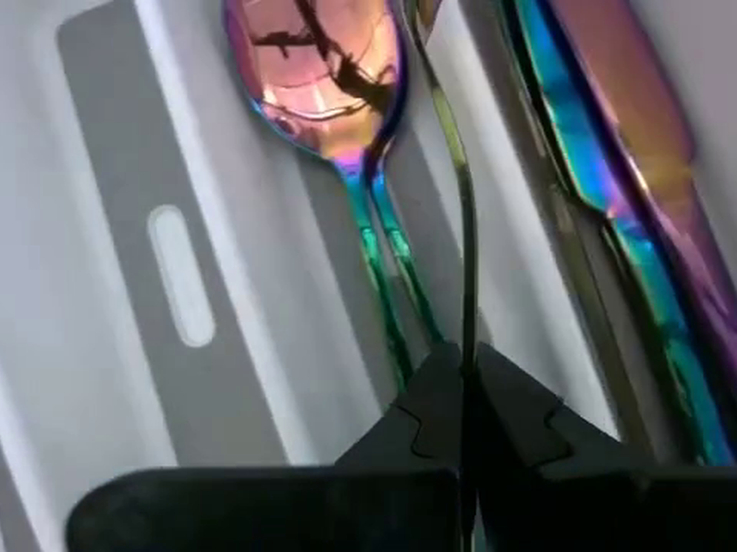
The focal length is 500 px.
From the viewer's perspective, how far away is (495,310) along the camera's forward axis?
0.356 feet

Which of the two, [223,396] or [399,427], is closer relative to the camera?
[399,427]

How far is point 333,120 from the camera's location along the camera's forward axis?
0.115m

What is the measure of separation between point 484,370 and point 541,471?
0.107 feet

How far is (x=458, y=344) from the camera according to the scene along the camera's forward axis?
112 mm

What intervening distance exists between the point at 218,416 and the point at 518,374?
6.8 centimetres

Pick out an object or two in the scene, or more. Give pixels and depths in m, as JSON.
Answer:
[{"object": "spoon", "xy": [439, 92], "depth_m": 0.112}]

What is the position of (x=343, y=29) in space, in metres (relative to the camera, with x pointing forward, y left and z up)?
(0.114, 0.006, 0.056)

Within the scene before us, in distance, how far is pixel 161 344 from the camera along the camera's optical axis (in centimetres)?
11.7

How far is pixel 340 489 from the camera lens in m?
0.035

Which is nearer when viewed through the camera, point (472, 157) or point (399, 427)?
point (399, 427)

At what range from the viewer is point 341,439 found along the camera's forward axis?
0.114m

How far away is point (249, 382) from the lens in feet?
0.382

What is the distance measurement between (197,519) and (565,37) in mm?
116

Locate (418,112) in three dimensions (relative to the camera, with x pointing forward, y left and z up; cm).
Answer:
(11.2, -1.1, 3.7)

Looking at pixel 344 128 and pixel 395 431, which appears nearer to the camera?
pixel 395 431

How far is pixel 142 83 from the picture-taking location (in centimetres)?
12.2
